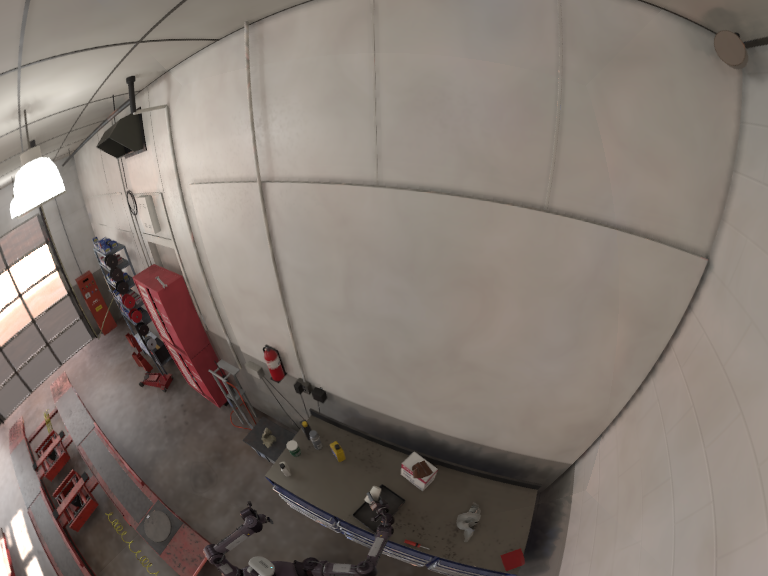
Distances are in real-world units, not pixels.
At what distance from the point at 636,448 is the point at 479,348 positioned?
39.23 inches

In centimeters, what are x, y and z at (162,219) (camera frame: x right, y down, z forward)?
(-207.5, -64.2, 221.9)

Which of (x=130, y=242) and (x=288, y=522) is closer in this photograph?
(x=288, y=522)

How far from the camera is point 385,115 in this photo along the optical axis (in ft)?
3.457

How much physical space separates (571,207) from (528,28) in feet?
2.216

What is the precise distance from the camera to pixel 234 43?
108.3 cm

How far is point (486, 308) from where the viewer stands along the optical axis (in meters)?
1.272

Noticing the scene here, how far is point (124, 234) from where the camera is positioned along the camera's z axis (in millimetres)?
2968

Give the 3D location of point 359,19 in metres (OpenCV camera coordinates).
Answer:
(-0.098, -1.075, 0.855)

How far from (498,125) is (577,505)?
2.092m

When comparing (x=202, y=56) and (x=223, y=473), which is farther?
(x=223, y=473)

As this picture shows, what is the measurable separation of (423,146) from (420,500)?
201.4 cm

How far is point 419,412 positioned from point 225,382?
6.610 feet

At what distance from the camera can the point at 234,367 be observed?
9.157 ft

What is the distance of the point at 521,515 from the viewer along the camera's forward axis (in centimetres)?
142.1

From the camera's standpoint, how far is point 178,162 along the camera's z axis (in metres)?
1.730

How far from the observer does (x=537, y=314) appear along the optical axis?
1174 mm

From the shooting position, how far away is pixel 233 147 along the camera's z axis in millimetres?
1449

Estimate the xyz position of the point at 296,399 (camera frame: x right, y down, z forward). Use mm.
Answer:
(-822, 1047, 2597)

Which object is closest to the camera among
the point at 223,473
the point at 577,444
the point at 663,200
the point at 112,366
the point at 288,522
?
the point at 663,200

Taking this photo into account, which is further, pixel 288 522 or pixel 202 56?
pixel 288 522

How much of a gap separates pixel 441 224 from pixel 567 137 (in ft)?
1.980

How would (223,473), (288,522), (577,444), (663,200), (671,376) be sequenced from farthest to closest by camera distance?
(223,473) → (288,522) → (577,444) → (671,376) → (663,200)
